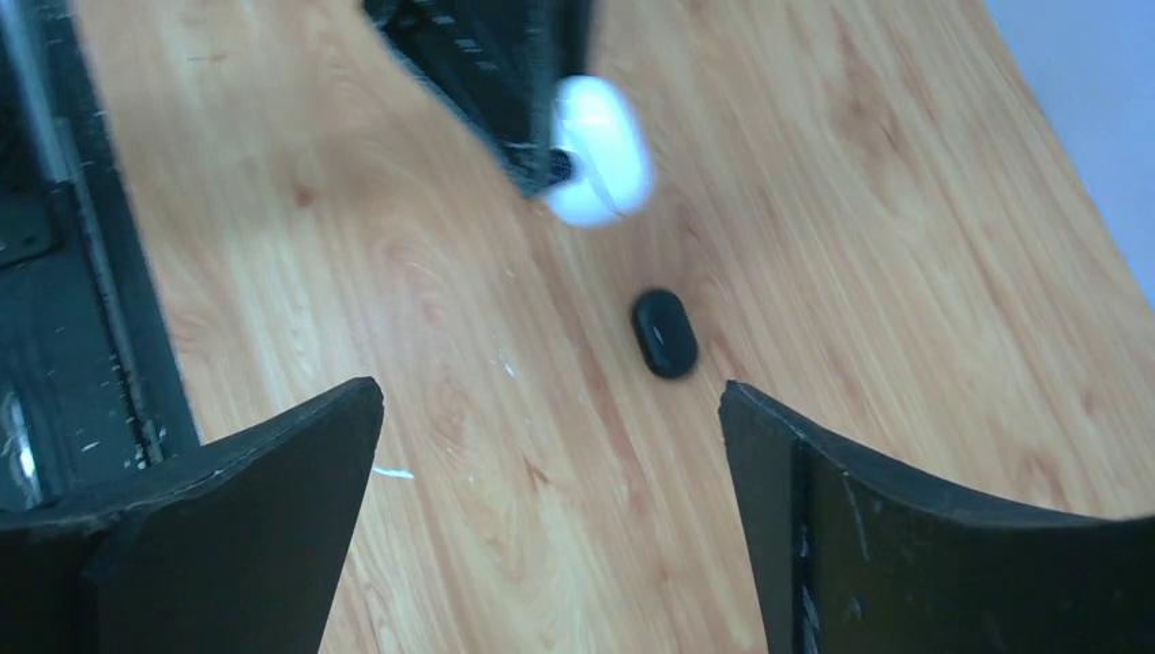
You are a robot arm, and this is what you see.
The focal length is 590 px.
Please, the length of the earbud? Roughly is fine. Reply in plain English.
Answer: 2 in end to end.
